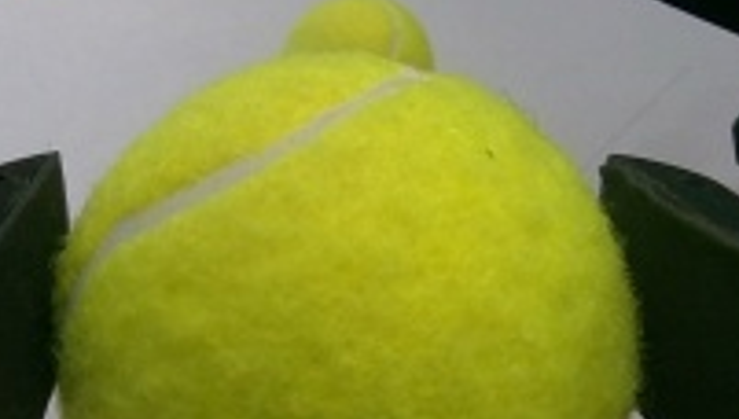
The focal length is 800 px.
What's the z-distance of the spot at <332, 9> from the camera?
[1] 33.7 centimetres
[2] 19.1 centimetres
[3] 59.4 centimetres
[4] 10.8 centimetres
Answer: [1]
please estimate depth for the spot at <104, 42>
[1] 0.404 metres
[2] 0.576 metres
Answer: [1]
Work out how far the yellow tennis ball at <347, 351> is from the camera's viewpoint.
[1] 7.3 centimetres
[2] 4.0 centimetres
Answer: [1]
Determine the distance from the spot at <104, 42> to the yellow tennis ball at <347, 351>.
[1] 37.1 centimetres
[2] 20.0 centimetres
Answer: [1]
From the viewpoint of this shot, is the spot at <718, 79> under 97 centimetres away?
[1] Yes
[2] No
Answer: [1]
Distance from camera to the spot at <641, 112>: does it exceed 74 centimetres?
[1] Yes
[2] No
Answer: [2]
